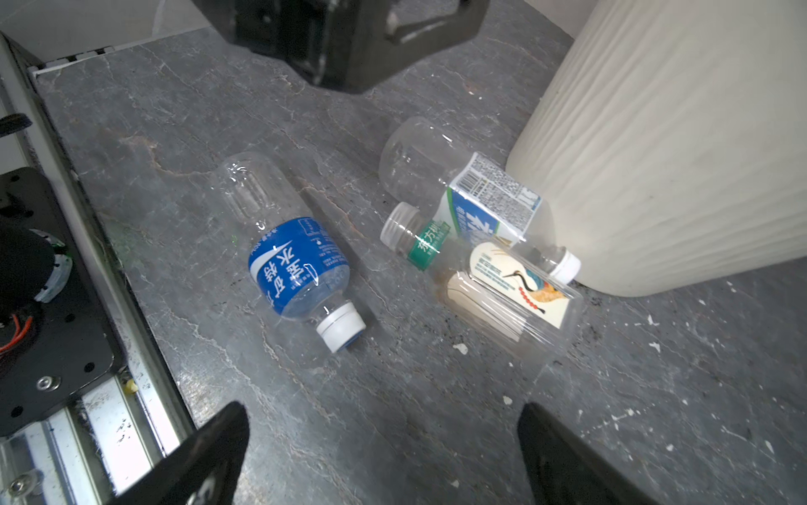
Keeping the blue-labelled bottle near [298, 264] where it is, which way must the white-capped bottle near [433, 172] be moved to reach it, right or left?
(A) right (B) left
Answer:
B
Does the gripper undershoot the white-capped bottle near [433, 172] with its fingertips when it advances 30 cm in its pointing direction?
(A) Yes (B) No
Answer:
B
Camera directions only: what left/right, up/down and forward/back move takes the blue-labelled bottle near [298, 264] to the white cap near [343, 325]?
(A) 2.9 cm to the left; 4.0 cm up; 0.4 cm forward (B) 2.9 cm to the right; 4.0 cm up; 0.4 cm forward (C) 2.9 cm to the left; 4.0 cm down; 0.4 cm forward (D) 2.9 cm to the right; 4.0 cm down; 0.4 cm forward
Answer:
D
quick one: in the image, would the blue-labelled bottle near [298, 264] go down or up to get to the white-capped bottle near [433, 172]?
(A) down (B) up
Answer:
B
